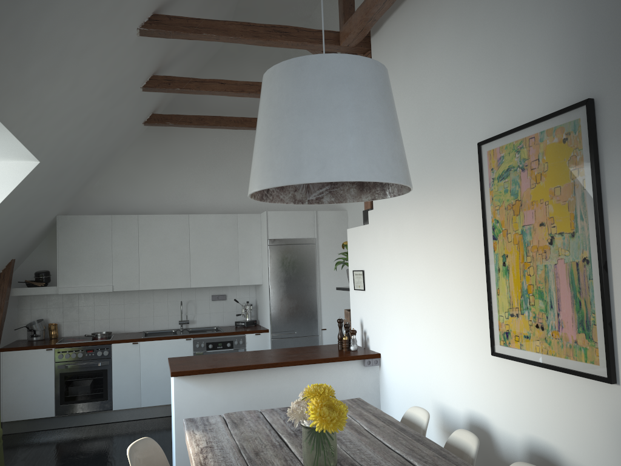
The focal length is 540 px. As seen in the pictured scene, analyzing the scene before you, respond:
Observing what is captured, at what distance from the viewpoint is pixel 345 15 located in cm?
525

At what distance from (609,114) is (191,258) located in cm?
524

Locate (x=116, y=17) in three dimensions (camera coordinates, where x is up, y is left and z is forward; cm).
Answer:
(143, 129, 358)

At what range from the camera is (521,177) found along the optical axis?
2679 millimetres

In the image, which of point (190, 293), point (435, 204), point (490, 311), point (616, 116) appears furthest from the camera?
point (190, 293)

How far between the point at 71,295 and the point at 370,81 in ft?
18.7

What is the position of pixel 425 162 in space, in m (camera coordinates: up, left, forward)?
(0.48, -0.78, 3.67)

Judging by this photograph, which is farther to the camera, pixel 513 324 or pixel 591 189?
pixel 513 324

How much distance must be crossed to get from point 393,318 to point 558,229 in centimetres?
194

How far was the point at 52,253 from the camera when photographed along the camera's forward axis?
6.61 meters

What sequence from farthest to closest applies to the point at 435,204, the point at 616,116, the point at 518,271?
the point at 435,204 > the point at 518,271 > the point at 616,116

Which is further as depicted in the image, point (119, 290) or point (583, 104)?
point (119, 290)

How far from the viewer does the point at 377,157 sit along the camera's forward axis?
2.01m

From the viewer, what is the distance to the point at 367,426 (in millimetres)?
2885

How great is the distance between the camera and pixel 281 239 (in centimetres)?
664

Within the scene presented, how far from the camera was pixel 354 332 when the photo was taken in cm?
470

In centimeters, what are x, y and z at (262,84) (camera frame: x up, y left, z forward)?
(62, 20, 224)

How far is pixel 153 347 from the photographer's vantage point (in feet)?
20.2

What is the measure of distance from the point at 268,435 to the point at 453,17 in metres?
2.66

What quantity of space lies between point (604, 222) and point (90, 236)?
558 cm

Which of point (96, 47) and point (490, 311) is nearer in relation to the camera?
point (490, 311)

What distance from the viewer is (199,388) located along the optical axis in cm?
406

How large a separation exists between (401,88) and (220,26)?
1510mm
